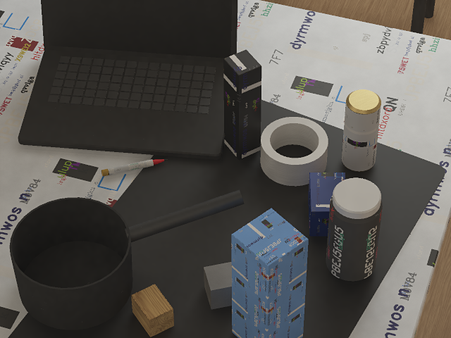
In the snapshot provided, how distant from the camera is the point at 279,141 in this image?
2205 mm

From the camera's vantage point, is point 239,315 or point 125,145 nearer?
point 239,315

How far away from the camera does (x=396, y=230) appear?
209.4cm

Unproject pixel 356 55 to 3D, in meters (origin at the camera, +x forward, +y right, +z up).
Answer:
(2.365, 0.222, 0.192)

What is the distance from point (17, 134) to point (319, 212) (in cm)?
52.5

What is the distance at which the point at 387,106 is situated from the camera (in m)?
2.28

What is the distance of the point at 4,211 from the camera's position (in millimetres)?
2128

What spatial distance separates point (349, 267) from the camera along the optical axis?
2.00m

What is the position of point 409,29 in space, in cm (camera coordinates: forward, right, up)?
(356.1, 47.1, 35.5)

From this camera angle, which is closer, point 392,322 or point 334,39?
point 392,322

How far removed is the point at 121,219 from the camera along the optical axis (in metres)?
1.99

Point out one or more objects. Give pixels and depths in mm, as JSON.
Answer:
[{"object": "laptop", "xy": [132, 77], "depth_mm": 2310}]

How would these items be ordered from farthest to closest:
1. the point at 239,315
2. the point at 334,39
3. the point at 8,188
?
the point at 334,39
the point at 8,188
the point at 239,315

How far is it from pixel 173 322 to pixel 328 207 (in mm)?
288

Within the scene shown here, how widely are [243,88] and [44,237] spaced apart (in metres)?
0.37

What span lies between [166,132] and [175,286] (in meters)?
0.30

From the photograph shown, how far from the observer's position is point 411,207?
2.12 m

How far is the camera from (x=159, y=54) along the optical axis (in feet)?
7.68
